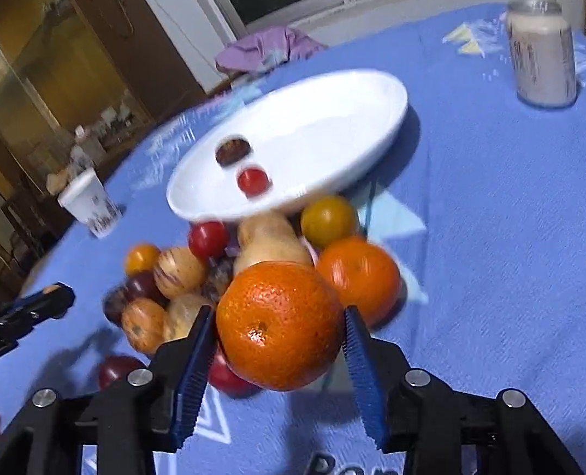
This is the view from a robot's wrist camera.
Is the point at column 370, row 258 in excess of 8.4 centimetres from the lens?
Yep.

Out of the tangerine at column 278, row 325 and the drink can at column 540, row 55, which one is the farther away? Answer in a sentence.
Measured from the camera, the farther of the tangerine at column 278, row 325 and the drink can at column 540, row 55 is the drink can.

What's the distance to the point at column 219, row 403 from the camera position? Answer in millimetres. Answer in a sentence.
Measured from the camera, the point at column 219, row 403 is 177 millimetres away.

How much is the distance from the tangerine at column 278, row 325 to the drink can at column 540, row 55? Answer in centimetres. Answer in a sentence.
A straight line from the tangerine at column 278, row 325 to the drink can at column 540, row 55 would be 28.1 centimetres long.

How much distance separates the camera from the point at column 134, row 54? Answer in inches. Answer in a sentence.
The point at column 134, row 54 sits 43.7 inches from the camera.

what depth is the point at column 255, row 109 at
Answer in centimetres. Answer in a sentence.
Along the camera's viewing axis, the point at column 255, row 109 is 41.1 centimetres out.

